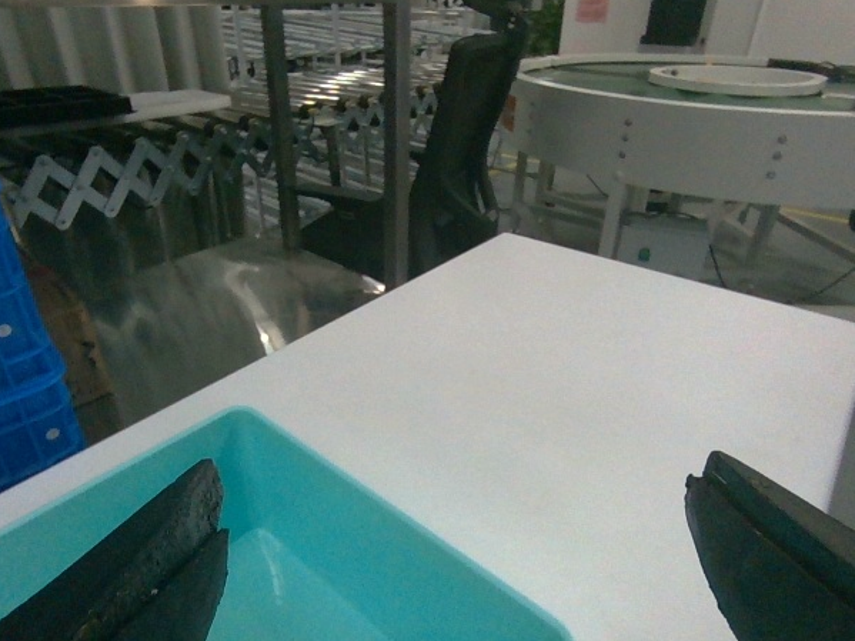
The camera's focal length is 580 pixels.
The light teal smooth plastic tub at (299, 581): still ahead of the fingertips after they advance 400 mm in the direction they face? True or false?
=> False
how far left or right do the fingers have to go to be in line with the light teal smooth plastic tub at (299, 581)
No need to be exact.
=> 0.08 m to the left
